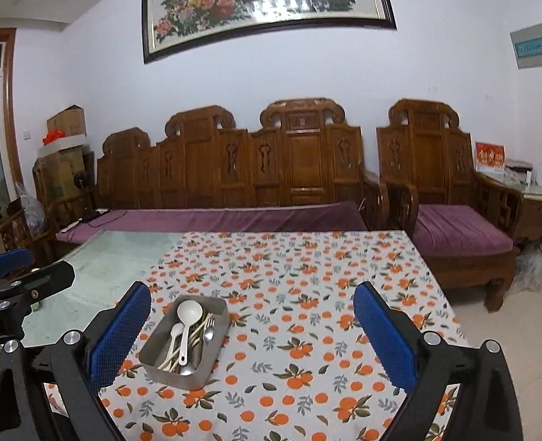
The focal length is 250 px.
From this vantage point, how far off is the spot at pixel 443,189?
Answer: About 4.3 ft from the camera.
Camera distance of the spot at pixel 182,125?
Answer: The spot at pixel 182,125 sits about 5.2 ft away.
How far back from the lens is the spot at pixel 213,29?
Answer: The spot at pixel 213,29 sits about 4.3 ft away.
